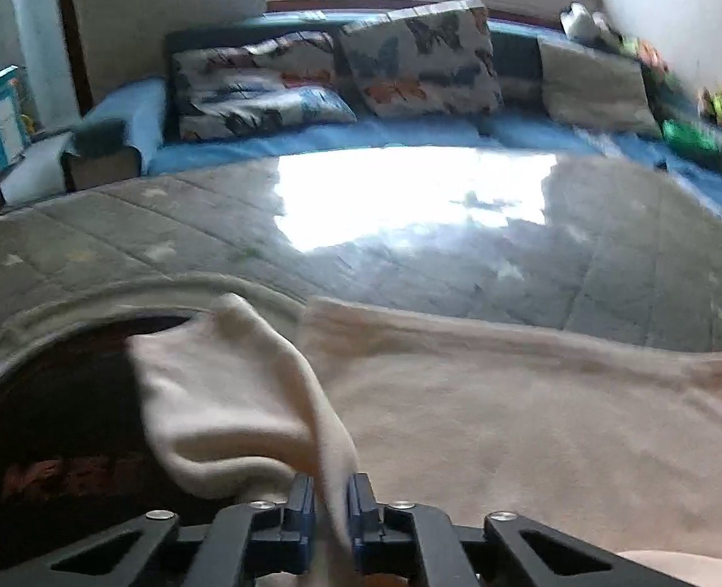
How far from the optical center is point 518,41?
68.21 inches

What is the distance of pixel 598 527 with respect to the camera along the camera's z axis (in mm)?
157

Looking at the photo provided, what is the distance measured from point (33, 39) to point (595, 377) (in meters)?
4.361

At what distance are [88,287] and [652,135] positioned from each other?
2.147 m

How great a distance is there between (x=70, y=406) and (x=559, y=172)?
48.0cm

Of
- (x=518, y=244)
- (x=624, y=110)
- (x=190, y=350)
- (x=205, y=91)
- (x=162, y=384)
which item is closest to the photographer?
(x=162, y=384)

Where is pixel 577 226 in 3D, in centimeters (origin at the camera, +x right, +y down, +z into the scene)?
(18.2, -6.2, 36.3)

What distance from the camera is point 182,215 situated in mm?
359

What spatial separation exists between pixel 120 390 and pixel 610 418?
0.252 meters

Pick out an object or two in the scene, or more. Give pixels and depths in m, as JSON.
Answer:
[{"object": "cream garment", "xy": [548, 420], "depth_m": 0.201}, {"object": "grey quilted table", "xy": [454, 268], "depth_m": 0.303}, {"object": "dark round inset", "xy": [32, 483], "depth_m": 0.170}]

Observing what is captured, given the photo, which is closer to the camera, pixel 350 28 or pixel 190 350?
pixel 190 350

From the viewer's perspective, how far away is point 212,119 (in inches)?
54.88

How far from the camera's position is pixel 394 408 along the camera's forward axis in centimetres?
20.7

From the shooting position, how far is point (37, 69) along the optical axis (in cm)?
289.7

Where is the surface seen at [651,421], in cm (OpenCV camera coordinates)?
(15.0, 5.8, 19.9)

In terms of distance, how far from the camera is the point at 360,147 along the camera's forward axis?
133.1 centimetres

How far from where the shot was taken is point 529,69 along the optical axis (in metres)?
1.796

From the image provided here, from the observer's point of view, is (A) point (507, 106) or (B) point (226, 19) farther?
(A) point (507, 106)
